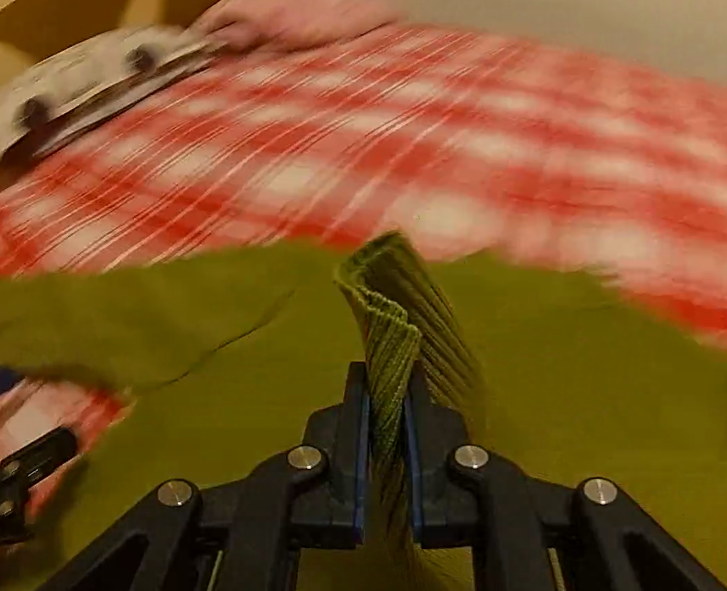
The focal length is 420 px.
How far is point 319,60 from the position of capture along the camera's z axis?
0.78 metres

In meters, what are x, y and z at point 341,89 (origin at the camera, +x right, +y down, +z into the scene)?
(-0.038, -0.326, 0.614)

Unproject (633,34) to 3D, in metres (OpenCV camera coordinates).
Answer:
(1.133, -1.077, 1.241)

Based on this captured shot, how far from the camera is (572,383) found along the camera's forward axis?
0.708 ft

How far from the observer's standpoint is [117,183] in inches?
18.00

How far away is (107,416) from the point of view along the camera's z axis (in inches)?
8.84

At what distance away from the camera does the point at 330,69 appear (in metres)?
0.71

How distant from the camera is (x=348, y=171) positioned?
41.2cm

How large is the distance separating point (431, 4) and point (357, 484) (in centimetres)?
185.2

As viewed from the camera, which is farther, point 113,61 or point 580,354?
point 113,61

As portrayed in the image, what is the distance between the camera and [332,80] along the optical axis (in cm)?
65.4

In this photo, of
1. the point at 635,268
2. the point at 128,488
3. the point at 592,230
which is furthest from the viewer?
the point at 592,230

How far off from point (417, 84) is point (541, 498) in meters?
0.66

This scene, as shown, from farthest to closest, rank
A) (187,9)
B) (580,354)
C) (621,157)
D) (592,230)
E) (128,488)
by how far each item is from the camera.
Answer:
(187,9) → (621,157) → (592,230) → (580,354) → (128,488)

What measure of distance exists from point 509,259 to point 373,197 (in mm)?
140

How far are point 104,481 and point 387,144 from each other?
1.361 ft

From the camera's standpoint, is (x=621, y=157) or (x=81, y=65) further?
(x=81, y=65)

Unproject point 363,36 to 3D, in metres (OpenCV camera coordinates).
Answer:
(-0.007, -0.686, 0.969)

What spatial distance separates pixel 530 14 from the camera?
4.403 feet

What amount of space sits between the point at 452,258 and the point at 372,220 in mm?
80

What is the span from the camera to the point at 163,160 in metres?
0.48

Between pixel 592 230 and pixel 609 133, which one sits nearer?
pixel 592 230

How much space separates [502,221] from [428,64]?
520mm
